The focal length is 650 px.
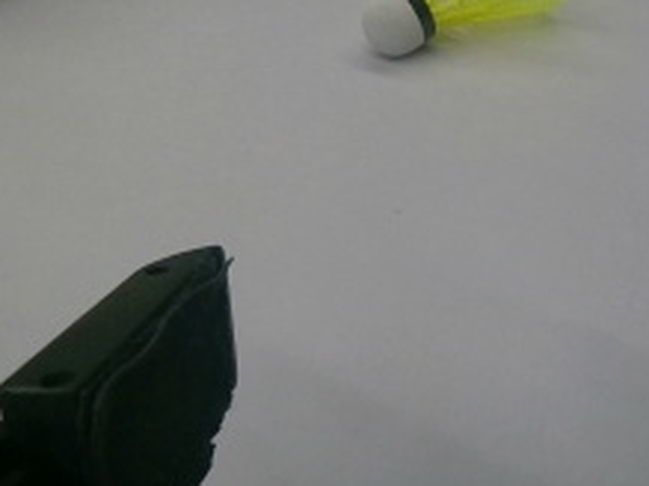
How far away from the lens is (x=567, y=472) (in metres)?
0.129

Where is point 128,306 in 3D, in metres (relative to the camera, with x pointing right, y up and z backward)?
(-0.022, -0.007, -0.080)

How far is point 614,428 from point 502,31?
188 millimetres

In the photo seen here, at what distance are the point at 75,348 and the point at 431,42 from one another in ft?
0.744

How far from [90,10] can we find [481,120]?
209mm

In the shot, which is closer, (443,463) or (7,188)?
(443,463)

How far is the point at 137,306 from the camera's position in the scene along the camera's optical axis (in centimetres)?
8.0

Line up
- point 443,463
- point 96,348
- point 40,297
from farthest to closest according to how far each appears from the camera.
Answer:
point 40,297 → point 443,463 → point 96,348

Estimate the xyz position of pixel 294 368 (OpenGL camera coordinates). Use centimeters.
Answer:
(-0.6, -3.0, -16.0)

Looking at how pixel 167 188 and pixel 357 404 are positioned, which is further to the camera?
pixel 167 188

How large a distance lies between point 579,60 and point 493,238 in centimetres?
10.8

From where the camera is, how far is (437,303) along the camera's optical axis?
167mm

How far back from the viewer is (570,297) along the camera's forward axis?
16.0 cm

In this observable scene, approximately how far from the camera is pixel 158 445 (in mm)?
75

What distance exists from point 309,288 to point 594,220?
0.277ft

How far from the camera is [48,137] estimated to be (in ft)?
0.822

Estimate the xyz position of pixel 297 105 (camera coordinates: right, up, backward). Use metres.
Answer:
(-0.009, 0.051, -0.244)

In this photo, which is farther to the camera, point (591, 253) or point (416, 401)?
point (591, 253)

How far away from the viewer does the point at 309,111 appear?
0.241 meters

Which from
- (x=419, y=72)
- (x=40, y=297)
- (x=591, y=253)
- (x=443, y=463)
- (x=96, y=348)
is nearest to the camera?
(x=96, y=348)

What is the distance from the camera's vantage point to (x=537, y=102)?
225mm

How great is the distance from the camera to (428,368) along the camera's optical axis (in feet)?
0.501

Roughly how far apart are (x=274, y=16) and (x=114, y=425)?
26.5 cm
